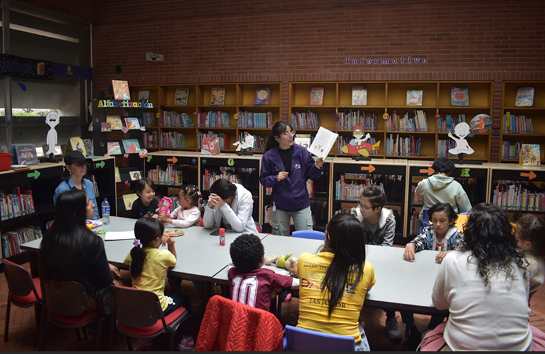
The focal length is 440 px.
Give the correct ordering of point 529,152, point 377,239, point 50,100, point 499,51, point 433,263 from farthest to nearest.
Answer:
point 50,100
point 499,51
point 529,152
point 377,239
point 433,263

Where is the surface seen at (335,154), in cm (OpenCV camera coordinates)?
(103, -36, 712)

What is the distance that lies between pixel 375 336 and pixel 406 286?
38.9 inches

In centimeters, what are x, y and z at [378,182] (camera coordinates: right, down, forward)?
(143, 7, 589)

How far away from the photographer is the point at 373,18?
6.84 m

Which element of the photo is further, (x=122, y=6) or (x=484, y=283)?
(x=122, y=6)

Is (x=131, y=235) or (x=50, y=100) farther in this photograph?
(x=50, y=100)

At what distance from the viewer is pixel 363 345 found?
7.52 ft

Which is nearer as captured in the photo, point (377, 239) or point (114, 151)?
point (377, 239)

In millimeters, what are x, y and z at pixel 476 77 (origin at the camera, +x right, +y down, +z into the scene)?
(3055, -1491, 6535)

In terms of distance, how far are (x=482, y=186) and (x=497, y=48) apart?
7.59 feet

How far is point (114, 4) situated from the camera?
8.18 m

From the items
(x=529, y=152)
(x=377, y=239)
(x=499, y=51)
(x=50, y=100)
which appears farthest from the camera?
(x=50, y=100)

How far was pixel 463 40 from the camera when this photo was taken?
654 centimetres

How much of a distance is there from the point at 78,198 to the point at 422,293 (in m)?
2.16

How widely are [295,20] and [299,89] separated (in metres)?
1.12

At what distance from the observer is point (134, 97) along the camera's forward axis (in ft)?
27.5

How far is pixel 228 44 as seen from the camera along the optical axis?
298 inches

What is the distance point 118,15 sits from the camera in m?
8.17

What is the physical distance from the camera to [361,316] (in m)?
3.69

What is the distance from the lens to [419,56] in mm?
6695

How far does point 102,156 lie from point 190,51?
2840mm

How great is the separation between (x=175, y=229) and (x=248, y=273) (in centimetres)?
153
